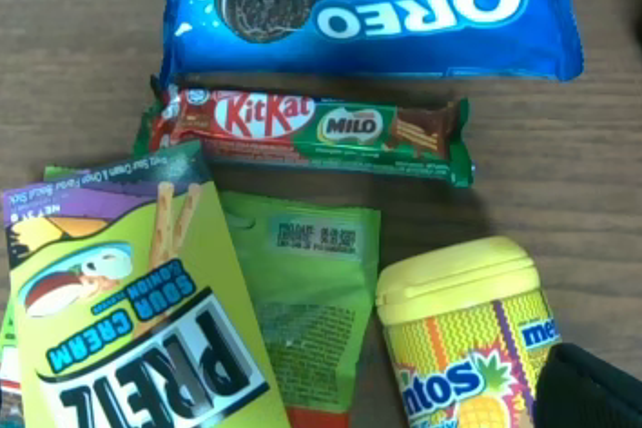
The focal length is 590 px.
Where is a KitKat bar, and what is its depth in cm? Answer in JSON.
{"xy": [311, 129], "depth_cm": 24.0}
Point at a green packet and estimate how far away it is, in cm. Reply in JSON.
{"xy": [301, 292], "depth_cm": 23.2}
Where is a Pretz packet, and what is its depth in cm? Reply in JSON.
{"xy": [138, 330], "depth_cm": 19.7}
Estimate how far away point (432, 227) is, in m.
0.250
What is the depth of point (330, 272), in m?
0.237
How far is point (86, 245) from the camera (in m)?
0.212
